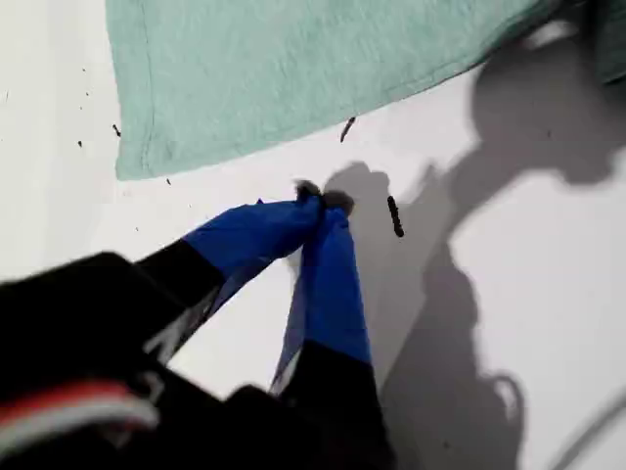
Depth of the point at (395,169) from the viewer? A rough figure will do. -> approximately 17 cm
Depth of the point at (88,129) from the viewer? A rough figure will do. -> approximately 25 cm
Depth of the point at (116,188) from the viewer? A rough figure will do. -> approximately 25 cm
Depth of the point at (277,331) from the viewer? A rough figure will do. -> approximately 20 cm
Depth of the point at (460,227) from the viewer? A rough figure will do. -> approximately 16 cm
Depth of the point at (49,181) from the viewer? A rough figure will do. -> approximately 27 cm
